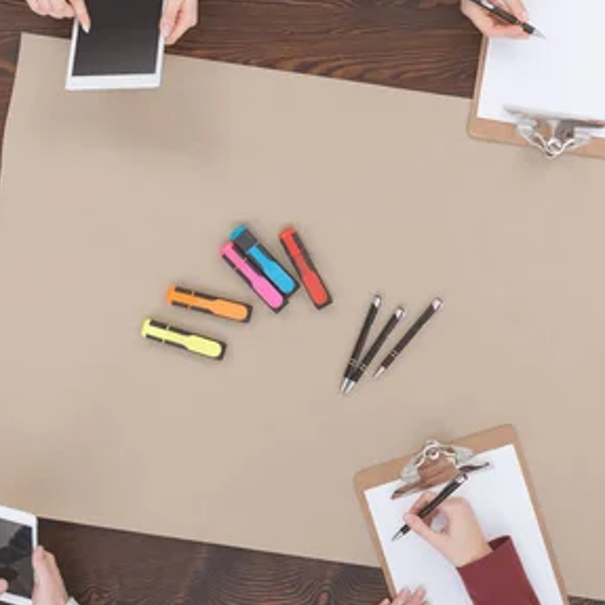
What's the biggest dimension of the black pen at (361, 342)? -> Looks like 0.14 m.
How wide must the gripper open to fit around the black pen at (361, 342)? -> Best guess: 0.01 m.
